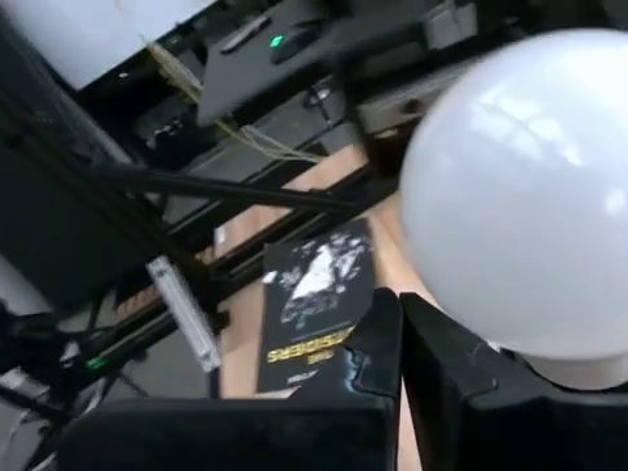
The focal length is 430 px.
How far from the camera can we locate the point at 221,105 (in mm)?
841

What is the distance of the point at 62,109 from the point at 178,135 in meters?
0.977

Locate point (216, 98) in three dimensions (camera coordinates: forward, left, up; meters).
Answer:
(0.886, 0.194, 0.277)

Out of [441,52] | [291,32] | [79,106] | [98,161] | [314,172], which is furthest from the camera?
[79,106]

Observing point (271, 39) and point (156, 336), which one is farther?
point (271, 39)

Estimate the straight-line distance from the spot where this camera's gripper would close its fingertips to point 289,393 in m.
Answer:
0.324

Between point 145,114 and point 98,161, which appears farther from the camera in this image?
point 145,114

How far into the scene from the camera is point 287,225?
0.610 meters

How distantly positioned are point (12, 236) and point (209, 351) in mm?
2400

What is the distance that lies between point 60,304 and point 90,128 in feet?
3.576

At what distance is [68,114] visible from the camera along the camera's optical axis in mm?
2415

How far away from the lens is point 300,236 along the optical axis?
22.72 inches

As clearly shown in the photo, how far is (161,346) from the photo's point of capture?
62.5 cm

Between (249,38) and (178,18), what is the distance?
5.459 ft

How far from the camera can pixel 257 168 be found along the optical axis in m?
2.819

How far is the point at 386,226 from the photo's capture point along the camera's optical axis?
1.714ft

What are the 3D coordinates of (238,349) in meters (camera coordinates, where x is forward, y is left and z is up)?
(0.516, 0.088, -0.137)

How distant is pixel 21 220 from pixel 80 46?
3.366 ft

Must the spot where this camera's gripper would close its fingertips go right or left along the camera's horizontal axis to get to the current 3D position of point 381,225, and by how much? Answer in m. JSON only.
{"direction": "right", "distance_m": 0.063}

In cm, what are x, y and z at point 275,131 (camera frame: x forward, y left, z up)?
(305.1, 26.2, 73.4)

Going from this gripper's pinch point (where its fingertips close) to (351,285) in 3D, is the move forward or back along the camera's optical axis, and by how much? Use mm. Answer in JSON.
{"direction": "forward", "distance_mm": 357}

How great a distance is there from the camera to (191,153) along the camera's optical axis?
3400mm

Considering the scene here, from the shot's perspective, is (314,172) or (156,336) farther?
(314,172)

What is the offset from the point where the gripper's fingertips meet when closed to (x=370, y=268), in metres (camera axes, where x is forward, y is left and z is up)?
(0.361, -0.041, -0.018)

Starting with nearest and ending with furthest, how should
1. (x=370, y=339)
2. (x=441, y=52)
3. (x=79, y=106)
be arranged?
(x=370, y=339)
(x=441, y=52)
(x=79, y=106)

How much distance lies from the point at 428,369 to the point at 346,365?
0.054 feet

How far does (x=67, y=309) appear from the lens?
9.274 ft
